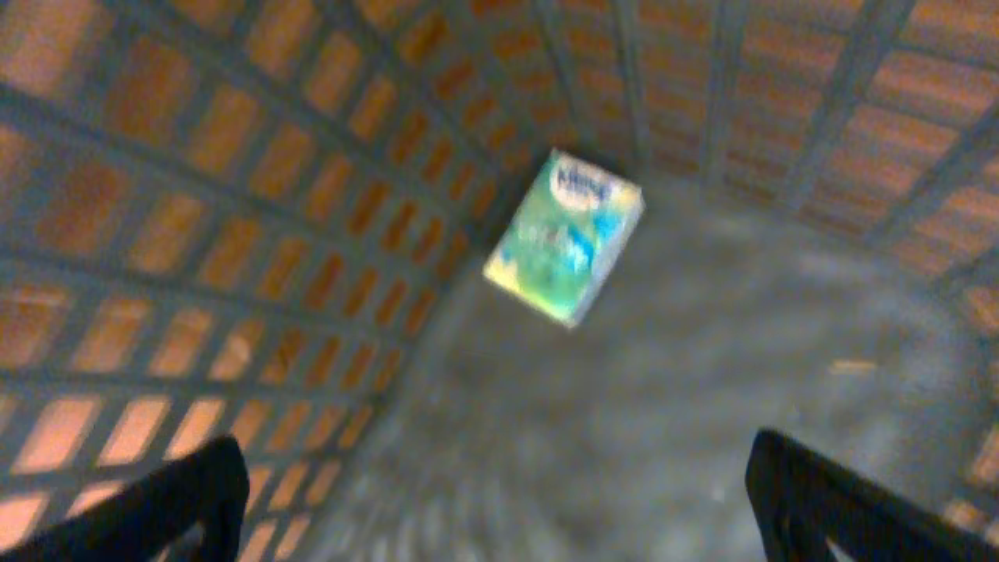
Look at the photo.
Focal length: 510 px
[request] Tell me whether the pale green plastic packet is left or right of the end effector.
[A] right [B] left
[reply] A
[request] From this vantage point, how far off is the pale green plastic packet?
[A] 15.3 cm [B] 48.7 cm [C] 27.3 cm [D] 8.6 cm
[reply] C
